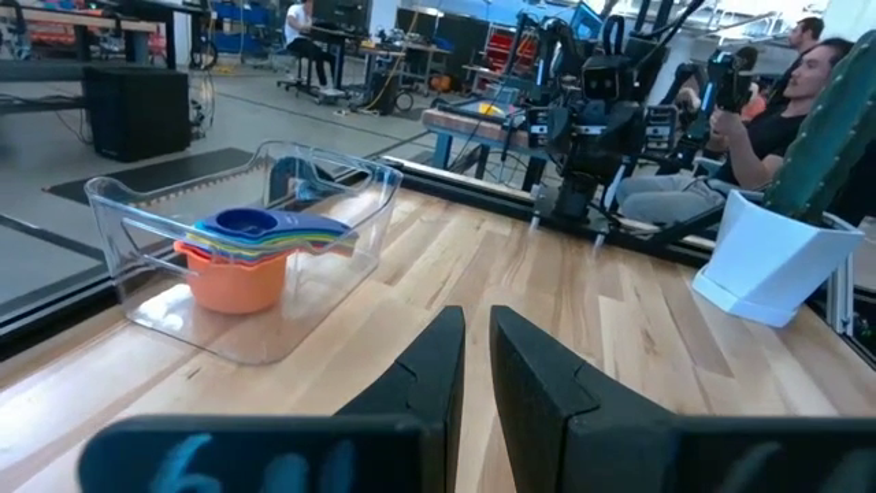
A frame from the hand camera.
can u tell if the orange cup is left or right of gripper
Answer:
Left!
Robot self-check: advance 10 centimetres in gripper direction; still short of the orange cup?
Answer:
Yes
